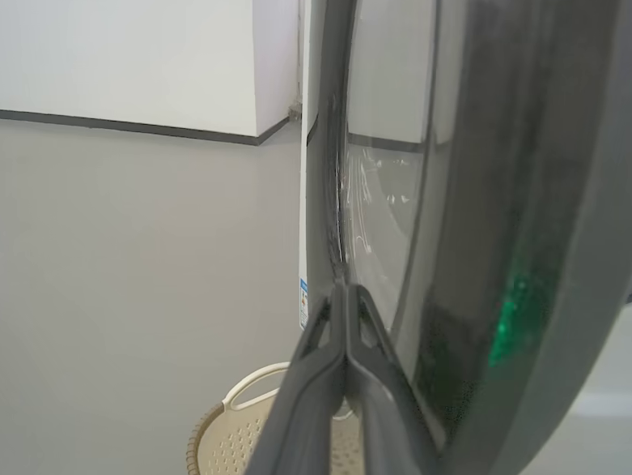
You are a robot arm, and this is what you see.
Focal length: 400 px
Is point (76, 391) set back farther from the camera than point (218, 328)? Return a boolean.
false

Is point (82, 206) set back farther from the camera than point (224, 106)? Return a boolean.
false

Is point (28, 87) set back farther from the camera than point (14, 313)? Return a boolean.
true

